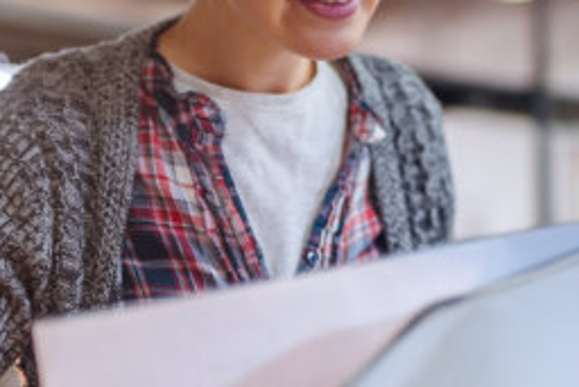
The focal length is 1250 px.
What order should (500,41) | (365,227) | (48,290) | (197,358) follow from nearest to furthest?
1. (197,358)
2. (48,290)
3. (365,227)
4. (500,41)

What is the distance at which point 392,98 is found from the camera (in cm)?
125

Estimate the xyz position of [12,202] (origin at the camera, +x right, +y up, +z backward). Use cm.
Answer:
(-22, -1, -99)

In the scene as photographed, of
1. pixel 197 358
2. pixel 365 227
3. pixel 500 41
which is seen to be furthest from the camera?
pixel 500 41

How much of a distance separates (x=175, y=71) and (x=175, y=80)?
0.01 m

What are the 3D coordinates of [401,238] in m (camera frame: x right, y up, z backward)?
(0.11, -0.04, -1.19)

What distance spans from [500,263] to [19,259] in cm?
49

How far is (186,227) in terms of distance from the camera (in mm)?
1099

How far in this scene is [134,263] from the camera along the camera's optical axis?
1083mm

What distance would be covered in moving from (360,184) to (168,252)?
0.69ft

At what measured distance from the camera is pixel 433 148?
1.25 meters

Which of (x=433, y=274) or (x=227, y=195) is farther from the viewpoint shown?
(x=227, y=195)

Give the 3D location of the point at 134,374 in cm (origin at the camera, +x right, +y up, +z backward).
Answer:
(-7, -8, -56)

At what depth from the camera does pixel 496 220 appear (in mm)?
12067

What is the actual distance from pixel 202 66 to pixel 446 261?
61 centimetres

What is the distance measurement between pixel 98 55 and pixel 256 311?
604mm

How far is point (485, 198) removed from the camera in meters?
12.1

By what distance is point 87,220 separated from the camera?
1046mm

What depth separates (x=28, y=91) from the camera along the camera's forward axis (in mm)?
1076

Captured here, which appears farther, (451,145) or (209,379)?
(451,145)

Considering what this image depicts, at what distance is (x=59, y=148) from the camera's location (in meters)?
1.04

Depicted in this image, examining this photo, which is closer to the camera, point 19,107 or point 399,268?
point 399,268

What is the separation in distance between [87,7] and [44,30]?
28.7 feet
